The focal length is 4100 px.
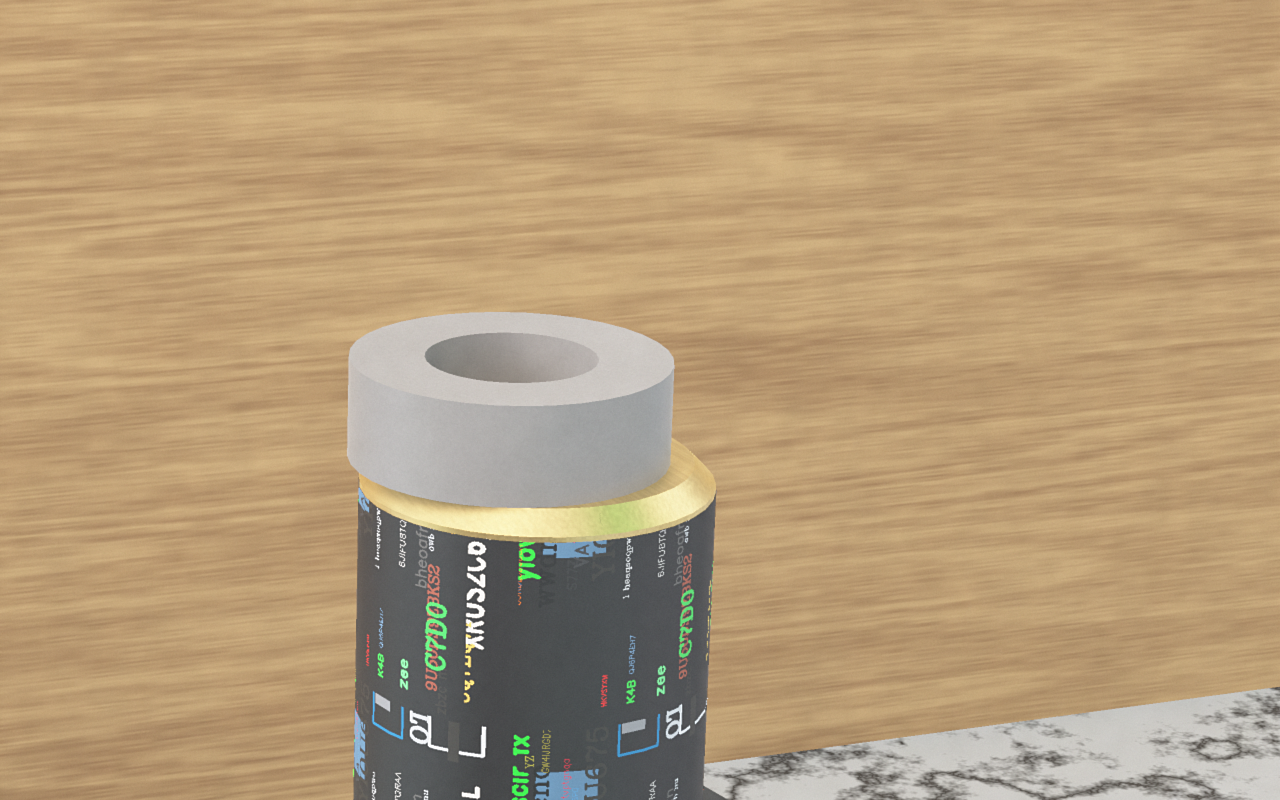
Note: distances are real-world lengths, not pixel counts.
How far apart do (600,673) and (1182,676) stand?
10.780 feet

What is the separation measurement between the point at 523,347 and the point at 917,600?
3.074 meters

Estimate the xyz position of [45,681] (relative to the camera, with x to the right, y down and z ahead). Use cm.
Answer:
(-50.6, 23.9, 348.8)

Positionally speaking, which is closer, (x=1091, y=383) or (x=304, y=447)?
(x=304, y=447)

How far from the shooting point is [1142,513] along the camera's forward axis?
153.43 inches

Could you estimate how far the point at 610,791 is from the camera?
0.745 metres

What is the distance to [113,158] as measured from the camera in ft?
11.079

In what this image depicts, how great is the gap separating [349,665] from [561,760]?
2876 mm

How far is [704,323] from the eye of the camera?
364.6 centimetres

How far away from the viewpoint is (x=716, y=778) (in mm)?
3747

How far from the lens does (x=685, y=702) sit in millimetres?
753

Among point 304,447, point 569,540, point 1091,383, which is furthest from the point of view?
point 1091,383

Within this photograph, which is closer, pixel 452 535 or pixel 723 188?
pixel 452 535

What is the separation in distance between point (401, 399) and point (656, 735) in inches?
3.09

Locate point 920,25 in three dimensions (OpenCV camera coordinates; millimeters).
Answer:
(250, -333, 3647)

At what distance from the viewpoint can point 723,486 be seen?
370.2 cm

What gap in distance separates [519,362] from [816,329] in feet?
9.619

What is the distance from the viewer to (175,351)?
3449 millimetres

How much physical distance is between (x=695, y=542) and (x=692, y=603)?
0.012m

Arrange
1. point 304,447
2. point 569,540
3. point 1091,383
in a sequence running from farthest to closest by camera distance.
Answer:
point 1091,383, point 304,447, point 569,540

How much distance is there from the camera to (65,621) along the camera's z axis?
11.415ft

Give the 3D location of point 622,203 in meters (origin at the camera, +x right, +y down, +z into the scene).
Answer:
(-0.015, -0.171, 3.579)
